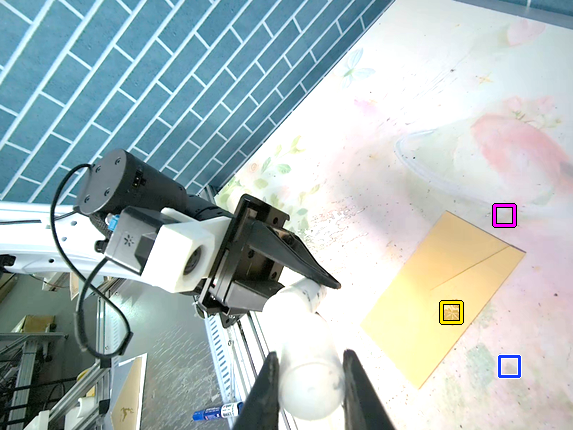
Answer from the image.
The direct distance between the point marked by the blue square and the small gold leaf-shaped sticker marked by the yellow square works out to 3.1 inches.
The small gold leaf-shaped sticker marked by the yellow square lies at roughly 12.3 inches from the camera.
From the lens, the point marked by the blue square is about 10.3 inches away.
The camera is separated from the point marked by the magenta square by 12.5 inches.
